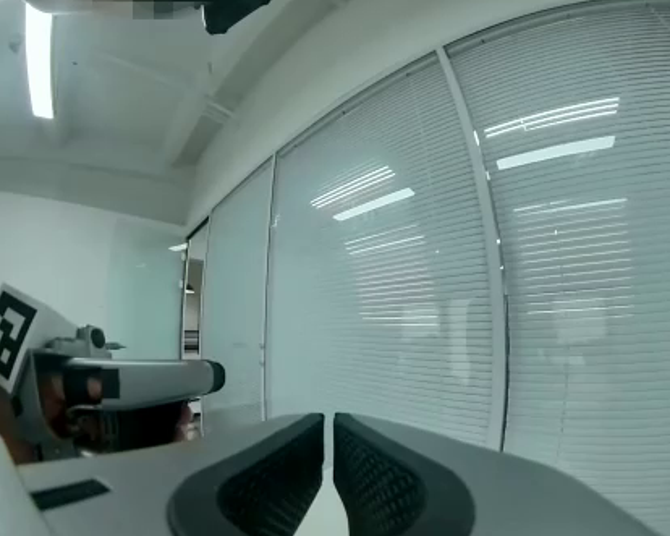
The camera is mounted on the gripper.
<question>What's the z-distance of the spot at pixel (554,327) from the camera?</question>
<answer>460 mm</answer>
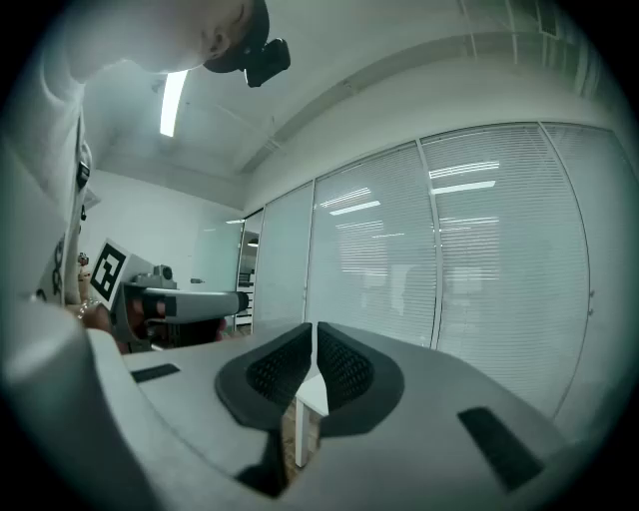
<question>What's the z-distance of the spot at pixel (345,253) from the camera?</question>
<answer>1206 mm</answer>
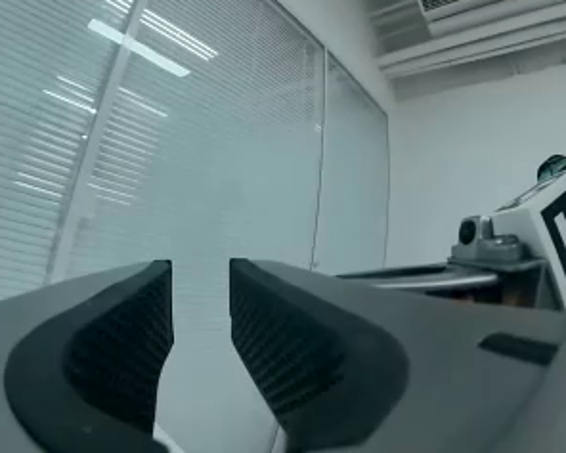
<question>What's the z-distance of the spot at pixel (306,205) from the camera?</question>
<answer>1360 mm</answer>
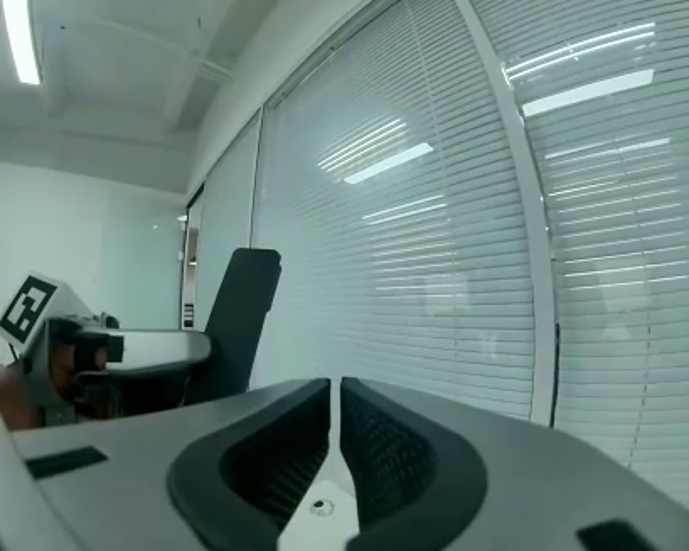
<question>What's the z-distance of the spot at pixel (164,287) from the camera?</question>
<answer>2409 mm</answer>
